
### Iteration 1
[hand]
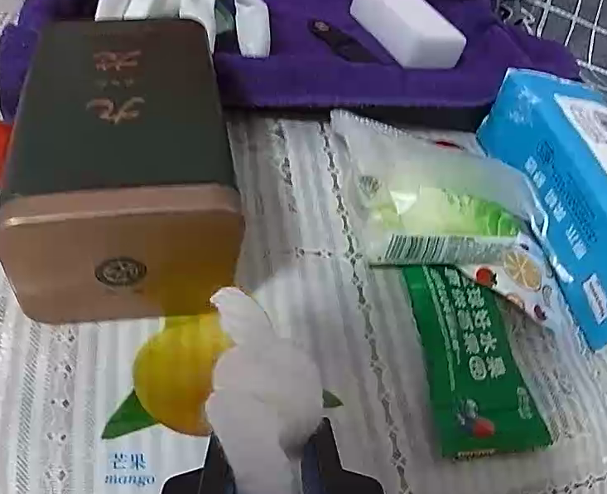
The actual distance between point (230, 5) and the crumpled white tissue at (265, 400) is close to 24.2 cm.
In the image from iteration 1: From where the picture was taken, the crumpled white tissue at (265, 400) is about 11.1 cm away.
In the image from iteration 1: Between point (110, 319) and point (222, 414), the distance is 9.6 cm.

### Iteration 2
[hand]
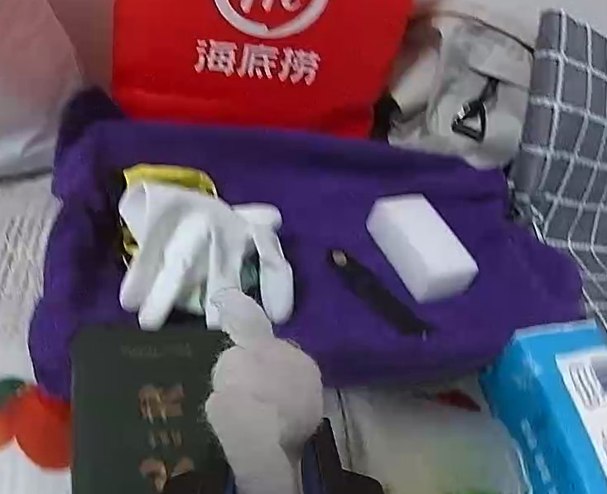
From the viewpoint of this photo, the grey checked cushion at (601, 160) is 43.2 cm away.
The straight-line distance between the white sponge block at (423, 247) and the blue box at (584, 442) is 17.4 cm.
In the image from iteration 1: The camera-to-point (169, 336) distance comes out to 18.8 cm.
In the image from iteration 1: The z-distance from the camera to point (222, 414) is 10.9 cm.
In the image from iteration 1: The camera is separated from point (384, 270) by 23.1 cm.
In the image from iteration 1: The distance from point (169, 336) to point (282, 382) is 8.7 cm.
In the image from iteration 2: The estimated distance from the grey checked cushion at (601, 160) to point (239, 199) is 34.6 cm.
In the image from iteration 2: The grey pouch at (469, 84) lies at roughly 44.4 cm from the camera.
